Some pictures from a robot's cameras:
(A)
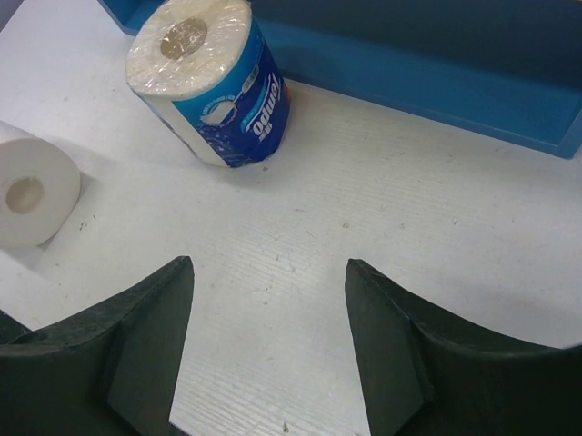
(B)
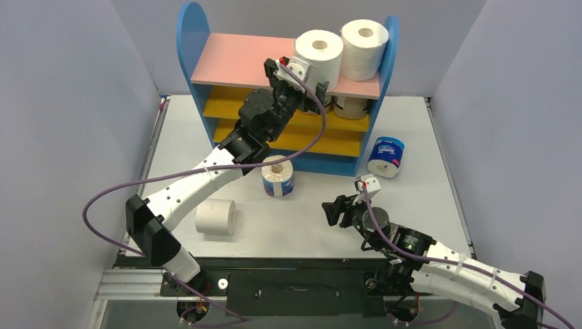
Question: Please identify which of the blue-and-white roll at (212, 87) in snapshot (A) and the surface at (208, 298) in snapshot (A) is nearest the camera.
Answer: The blue-and-white roll at (212, 87) in snapshot (A)

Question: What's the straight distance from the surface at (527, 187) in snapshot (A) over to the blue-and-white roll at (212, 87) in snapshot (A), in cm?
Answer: Around 24.0 centimetres

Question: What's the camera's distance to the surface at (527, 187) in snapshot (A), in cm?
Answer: Around 29.4 centimetres

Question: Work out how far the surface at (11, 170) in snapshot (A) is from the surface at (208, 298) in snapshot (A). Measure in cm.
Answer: Around 21.1 centimetres

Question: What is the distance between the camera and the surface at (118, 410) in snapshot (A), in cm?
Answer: Around 7.6 centimetres

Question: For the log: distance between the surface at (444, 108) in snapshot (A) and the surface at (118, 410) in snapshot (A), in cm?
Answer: Around 32.4 centimetres

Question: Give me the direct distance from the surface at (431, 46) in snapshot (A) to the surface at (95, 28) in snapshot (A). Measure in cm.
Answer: Around 43.6 centimetres

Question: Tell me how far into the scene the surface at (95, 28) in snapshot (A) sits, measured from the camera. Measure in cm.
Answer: Around 52.1 centimetres

